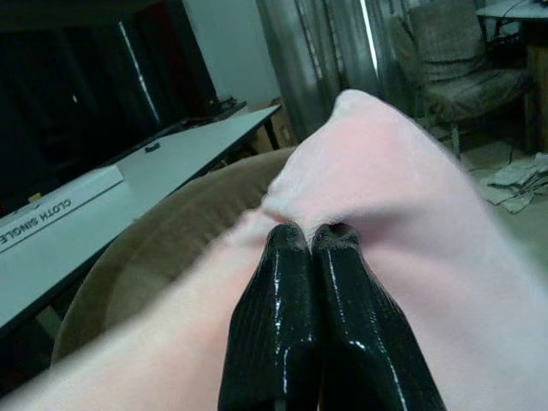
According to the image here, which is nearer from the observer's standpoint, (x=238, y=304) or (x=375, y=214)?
(x=238, y=304)

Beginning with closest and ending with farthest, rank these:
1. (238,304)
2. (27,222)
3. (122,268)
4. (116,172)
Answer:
(238,304) < (122,268) < (27,222) < (116,172)

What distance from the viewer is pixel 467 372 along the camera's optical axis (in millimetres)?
92

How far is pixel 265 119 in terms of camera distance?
122.5 centimetres

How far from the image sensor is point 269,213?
11.6cm

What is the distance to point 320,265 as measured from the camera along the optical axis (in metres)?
0.074

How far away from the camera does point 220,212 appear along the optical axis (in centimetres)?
69.3

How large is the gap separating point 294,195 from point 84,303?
527 millimetres

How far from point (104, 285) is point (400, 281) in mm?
544

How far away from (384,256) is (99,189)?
1069 mm

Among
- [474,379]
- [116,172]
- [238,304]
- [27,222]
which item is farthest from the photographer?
[116,172]

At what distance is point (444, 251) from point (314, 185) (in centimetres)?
4.7

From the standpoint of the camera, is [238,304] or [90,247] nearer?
[238,304]

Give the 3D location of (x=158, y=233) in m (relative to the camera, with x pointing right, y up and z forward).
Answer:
(-0.210, -0.051, 0.631)

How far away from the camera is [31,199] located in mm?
1274

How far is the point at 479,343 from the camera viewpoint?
0.322 feet

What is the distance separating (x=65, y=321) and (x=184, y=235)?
8.75 inches

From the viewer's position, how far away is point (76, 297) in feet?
1.801

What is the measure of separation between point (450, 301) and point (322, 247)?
0.052m

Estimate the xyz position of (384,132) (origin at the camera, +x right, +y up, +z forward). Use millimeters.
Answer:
(42, 28, 137)

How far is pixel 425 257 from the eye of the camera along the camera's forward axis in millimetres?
110

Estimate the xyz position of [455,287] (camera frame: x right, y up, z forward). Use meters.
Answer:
(0.055, -0.025, 0.108)

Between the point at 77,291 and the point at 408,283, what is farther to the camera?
the point at 77,291
